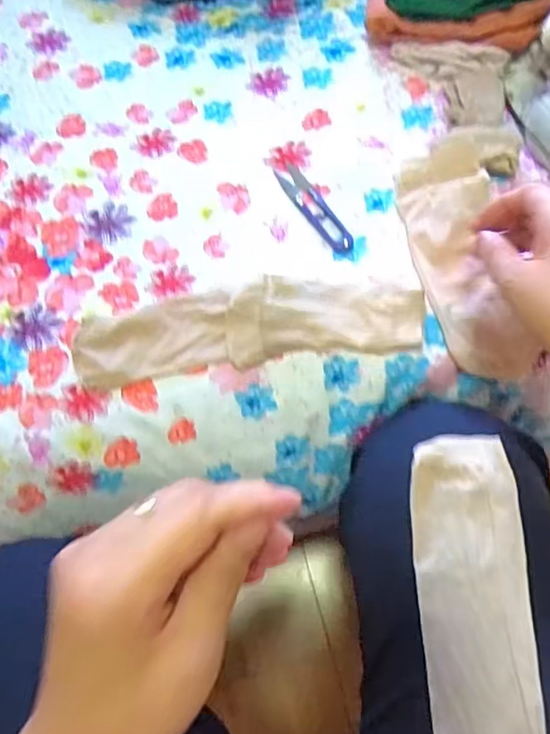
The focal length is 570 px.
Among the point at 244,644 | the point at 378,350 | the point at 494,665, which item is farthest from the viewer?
the point at 244,644

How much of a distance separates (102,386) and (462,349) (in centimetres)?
28.6

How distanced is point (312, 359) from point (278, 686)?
55.5 centimetres

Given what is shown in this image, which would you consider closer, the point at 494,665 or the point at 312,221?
the point at 494,665

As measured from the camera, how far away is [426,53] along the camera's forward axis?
52.8 cm

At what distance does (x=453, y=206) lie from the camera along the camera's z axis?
1.497 ft

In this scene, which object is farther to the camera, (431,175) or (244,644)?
(244,644)

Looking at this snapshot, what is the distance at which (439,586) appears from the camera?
1.190ft

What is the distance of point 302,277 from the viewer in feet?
1.522

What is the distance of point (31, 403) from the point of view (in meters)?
0.443

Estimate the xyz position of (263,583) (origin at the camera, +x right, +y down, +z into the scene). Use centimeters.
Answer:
(-1.7, 32.2, 84.2)

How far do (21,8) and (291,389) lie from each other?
47.9cm

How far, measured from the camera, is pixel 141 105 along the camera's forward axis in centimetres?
52.9

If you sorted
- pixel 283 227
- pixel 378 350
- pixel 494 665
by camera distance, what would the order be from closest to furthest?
pixel 494 665 → pixel 378 350 → pixel 283 227

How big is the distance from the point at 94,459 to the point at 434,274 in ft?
1.012

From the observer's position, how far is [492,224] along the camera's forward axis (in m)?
0.394

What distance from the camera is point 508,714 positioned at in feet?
1.092

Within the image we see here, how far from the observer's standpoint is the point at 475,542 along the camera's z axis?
35.9 cm

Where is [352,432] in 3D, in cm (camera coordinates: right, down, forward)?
(6.4, 5.4, 46.7)

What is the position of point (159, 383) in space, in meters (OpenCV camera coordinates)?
(-0.091, 0.013, 0.449)

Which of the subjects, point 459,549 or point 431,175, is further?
point 431,175

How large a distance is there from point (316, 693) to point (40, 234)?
2.211 feet
